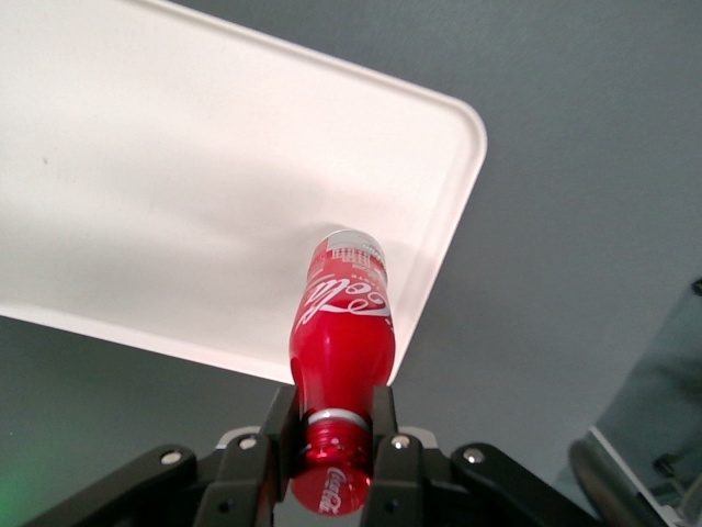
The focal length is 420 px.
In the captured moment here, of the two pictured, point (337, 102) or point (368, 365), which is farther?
point (337, 102)

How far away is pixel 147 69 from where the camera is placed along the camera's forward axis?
10.99 inches

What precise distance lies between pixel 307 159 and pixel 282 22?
8.9 centimetres

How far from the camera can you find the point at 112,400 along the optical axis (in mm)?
379

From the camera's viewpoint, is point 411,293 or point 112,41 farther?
point 411,293

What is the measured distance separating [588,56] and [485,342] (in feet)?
0.765

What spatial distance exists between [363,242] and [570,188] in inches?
6.85

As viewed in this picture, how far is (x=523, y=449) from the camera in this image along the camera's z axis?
426 millimetres

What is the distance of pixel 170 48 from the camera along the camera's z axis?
27.5 cm

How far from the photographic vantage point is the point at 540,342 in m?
0.377

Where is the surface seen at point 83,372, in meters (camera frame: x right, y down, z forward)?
(-0.238, 0.095, 0.367)

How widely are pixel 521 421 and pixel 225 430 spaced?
0.938ft

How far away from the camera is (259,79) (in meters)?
0.285

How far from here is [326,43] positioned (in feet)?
0.917

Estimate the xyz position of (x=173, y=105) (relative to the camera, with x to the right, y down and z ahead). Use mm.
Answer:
(-125, -108, 288)

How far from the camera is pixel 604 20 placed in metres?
0.280

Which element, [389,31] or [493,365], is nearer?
[389,31]

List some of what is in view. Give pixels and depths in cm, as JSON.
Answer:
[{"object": "coke bottle", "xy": [340, 324], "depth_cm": 17.9}, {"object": "tray", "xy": [165, 198], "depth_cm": 31.2}]
